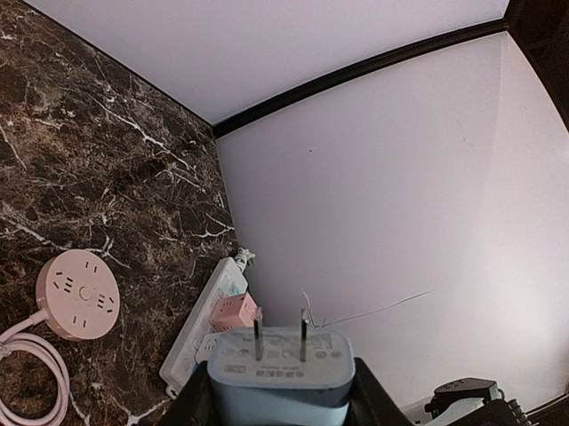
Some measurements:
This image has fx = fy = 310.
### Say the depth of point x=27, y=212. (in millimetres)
260mm

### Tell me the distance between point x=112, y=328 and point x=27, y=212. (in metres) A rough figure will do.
0.17m

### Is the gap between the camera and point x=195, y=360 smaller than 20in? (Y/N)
Y

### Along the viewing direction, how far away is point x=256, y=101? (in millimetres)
815mm

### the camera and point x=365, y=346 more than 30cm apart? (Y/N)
Y

